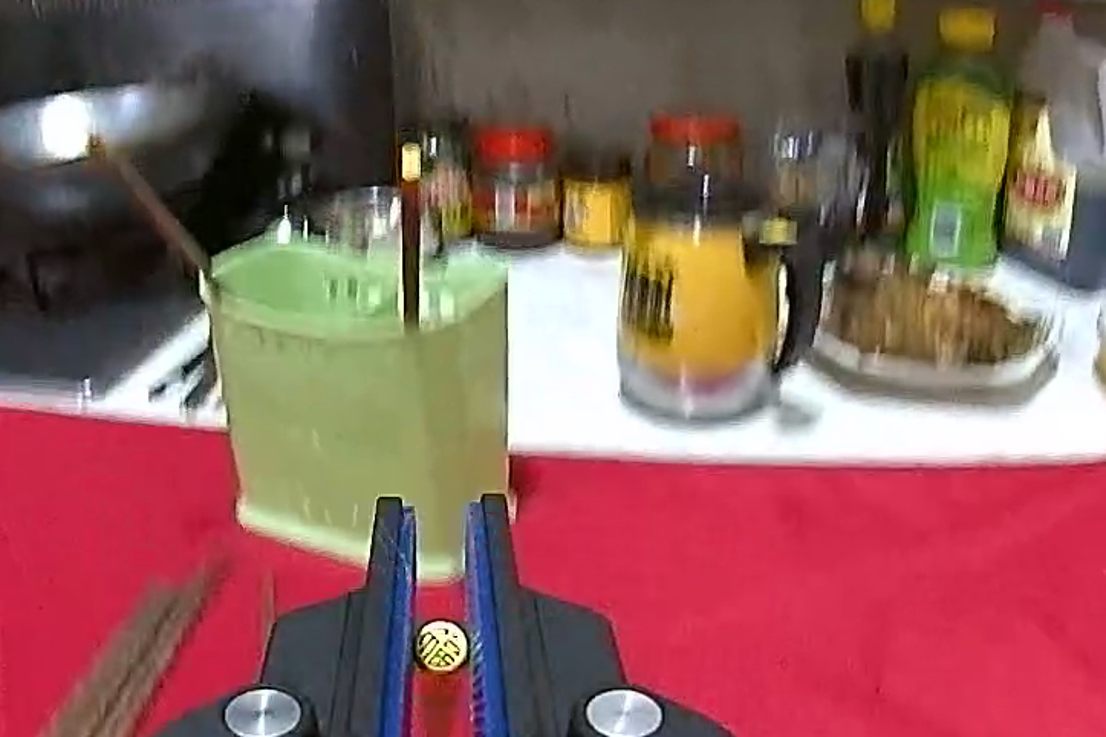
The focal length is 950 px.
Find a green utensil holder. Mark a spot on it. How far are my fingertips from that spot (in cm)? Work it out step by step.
Where the fingertips would meet: pixel (442, 557), depth ≈ 12.9 cm
Green utensil holder: pixel (351, 409), depth ≈ 42.5 cm
Ahead = object depth - fingertip depth = 42.5 - 12.9 = 29.6 cm
Right of the fingertips ≈ -3.9 cm
Down from the fingertips ≈ 1.4 cm
Straight-line distance = √(ahead² + right² + down²) = √(29.6² + (-3.9)² + 1.4²) = 29.9 cm
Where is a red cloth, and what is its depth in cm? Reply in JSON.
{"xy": [793, 587], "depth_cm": 40.7}
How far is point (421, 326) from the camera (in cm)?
39.5
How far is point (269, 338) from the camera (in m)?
0.44
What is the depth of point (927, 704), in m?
0.32
